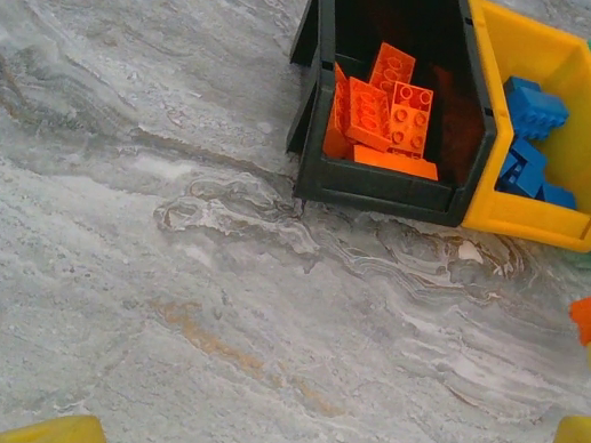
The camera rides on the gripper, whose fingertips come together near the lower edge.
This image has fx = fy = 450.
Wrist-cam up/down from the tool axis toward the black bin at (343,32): Up.
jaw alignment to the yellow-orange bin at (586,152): Right 20.5 cm, then up 0.7 cm.
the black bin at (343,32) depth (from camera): 36.2 cm.
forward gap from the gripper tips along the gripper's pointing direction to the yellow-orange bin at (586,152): 29.3 cm.
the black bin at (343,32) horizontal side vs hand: Right.
